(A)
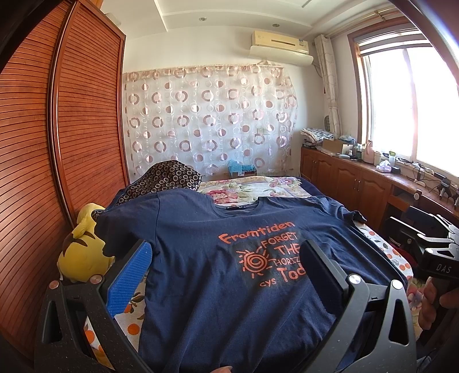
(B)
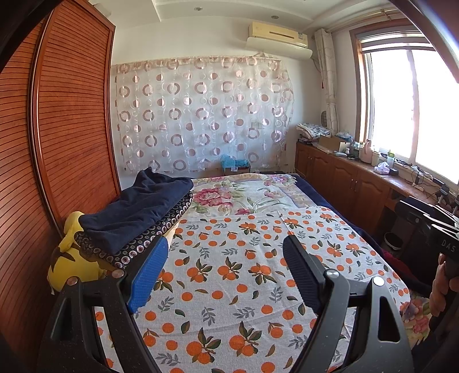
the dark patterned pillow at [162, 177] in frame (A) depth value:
48 centimeters
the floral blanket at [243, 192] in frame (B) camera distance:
125 centimeters
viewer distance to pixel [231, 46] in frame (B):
155 centimeters
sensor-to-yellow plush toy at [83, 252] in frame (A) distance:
43 centimeters
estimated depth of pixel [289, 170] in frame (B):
229 centimeters
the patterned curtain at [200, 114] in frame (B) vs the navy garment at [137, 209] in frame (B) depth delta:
152 centimeters
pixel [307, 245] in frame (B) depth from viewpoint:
39 centimeters
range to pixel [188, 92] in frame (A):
181 centimeters
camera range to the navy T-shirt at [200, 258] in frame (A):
33 centimeters
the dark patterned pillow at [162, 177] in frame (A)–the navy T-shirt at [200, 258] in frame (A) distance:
26 centimeters
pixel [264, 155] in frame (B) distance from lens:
217 centimeters
